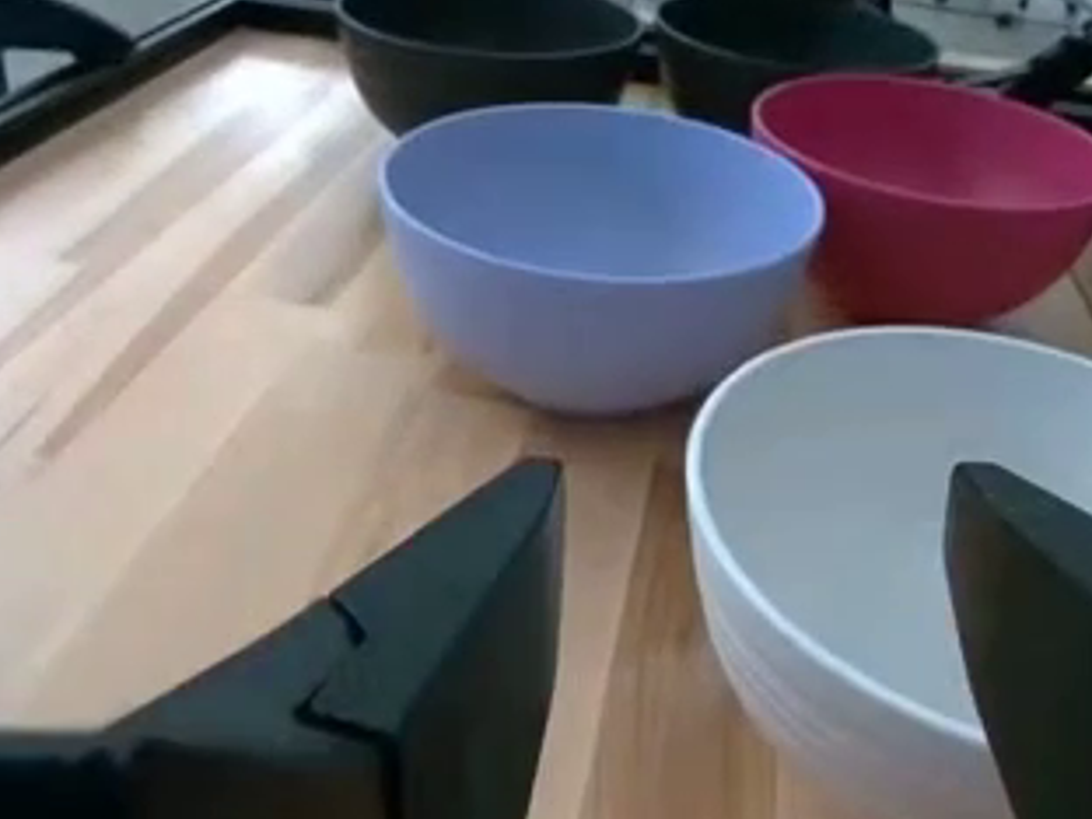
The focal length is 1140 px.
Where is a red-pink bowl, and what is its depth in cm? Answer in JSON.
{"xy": [964, 173], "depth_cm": 53.0}
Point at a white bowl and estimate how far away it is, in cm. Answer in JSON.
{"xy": [841, 428], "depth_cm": 31.6}
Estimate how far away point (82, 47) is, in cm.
59.8
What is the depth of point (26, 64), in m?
0.60
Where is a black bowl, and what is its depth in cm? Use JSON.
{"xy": [512, 19], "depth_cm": 63.5}
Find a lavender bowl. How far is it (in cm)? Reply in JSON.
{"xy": [600, 225], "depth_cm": 45.5}
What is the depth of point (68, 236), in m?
0.46
